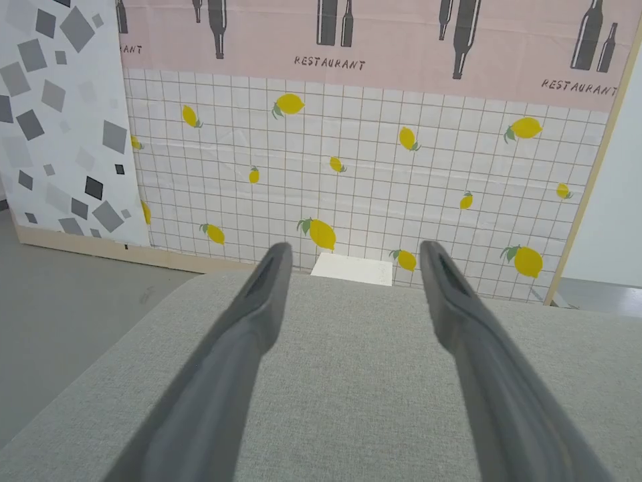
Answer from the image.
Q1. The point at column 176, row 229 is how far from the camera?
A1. 1093mm.

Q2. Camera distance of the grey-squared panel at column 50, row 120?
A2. 1015mm.

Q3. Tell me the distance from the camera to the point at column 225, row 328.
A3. 78mm.

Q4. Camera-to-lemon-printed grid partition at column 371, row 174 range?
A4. 880mm.

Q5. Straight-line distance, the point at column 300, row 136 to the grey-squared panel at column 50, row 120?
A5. 797mm.

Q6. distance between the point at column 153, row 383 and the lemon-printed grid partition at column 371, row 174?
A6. 715mm.

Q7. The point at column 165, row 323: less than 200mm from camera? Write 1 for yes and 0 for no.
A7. 0

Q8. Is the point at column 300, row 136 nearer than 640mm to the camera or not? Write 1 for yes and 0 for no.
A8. 0

